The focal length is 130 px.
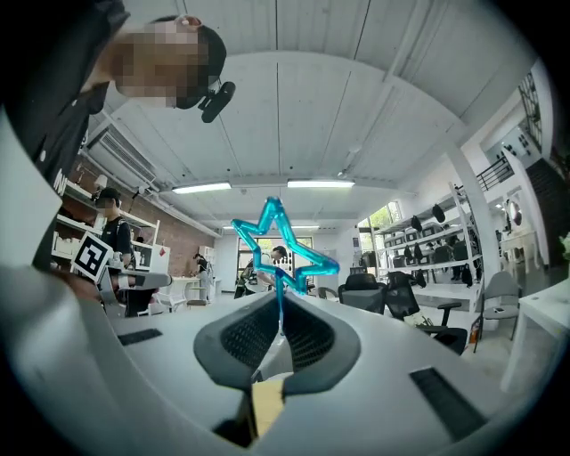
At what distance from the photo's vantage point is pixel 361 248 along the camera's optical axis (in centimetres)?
565.3

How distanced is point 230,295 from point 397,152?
675.9 centimetres

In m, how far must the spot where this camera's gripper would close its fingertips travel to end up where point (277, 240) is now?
5.98

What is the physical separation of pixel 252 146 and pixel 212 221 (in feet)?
11.81

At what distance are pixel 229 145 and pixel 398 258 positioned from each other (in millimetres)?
3841

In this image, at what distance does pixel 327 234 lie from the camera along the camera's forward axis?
5.79 m

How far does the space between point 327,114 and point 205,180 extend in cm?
262.0

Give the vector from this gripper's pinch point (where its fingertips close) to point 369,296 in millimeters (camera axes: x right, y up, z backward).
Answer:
(859, -668, -1019)

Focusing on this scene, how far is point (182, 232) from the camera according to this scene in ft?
12.62

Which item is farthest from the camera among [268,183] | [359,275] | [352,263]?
[352,263]

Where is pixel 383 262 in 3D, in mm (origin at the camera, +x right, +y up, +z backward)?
(5009, -1905, -5760)

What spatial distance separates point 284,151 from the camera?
2.00 metres

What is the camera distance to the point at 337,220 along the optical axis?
450.1cm

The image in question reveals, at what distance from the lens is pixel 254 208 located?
4070 mm

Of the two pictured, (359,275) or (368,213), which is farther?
(368,213)

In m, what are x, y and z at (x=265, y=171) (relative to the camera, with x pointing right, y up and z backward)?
(-0.364, 1.031, -2.459)

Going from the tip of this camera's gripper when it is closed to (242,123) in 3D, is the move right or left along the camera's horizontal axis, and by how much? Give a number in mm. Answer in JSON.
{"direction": "left", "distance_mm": 550}

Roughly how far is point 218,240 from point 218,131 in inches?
196.79

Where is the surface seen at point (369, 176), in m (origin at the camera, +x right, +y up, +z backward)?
(1.817, 1.036, -2.509)

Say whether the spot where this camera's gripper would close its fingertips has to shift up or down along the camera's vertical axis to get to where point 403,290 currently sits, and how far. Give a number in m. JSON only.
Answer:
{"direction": "down", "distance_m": 0.605}

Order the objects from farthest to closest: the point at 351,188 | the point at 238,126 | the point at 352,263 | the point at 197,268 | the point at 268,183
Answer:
the point at 352,263 > the point at 197,268 > the point at 351,188 > the point at 268,183 > the point at 238,126

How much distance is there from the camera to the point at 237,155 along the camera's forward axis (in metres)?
2.03

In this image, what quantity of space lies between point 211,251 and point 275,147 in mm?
4934

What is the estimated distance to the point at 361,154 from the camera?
194.4cm

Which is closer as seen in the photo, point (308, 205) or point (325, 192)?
point (325, 192)

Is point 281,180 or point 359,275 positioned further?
point 281,180

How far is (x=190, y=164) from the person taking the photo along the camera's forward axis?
6.843ft
